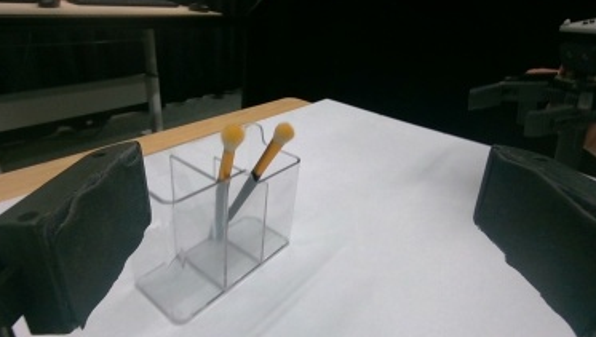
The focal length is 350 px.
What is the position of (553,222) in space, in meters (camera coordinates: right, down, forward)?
(0.052, 0.011, 0.072)

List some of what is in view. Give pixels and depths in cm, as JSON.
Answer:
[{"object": "holder", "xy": [278, 206], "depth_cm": 28.1}]

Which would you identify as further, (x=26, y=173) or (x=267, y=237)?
(x=26, y=173)

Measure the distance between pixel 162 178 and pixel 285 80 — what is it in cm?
132.7

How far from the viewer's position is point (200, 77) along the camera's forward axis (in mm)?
2557

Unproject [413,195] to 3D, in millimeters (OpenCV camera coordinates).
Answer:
(140, 33, 426)

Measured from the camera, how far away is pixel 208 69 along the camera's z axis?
2583 millimetres

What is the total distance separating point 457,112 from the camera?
3.401ft

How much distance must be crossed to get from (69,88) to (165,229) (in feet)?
5.511

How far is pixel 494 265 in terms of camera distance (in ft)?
1.069

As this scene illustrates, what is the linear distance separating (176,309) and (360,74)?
1.138 m

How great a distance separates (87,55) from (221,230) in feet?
6.609

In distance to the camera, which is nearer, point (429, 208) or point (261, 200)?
point (261, 200)

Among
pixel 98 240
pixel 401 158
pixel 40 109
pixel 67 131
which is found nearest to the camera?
pixel 98 240

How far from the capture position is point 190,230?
0.206 meters

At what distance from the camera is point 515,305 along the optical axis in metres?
0.284

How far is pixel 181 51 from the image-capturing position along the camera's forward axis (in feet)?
7.695

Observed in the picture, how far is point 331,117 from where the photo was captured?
65.8 centimetres
